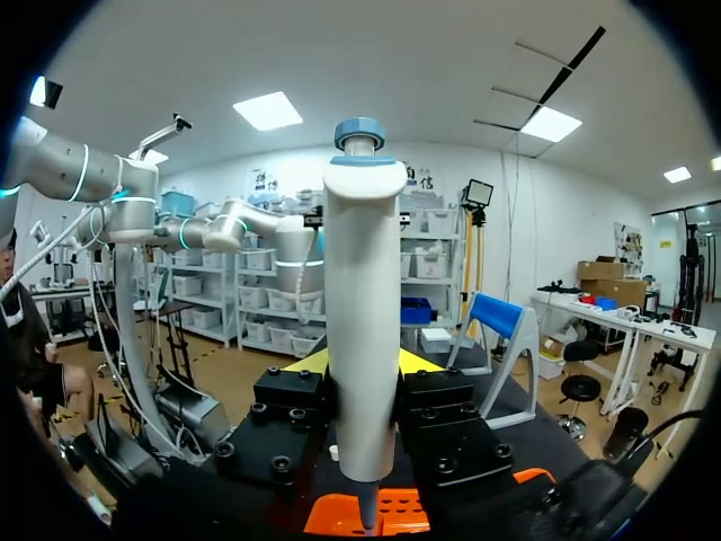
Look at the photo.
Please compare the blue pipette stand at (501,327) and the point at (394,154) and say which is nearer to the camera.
The blue pipette stand at (501,327)
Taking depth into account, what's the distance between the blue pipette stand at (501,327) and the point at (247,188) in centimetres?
~340 cm
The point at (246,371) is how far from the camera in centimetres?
~192 cm
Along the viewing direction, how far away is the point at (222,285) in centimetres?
~238 cm
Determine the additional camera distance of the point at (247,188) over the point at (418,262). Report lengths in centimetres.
~83 cm
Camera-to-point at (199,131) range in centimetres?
~208 cm
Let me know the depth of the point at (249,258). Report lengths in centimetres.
~244 cm
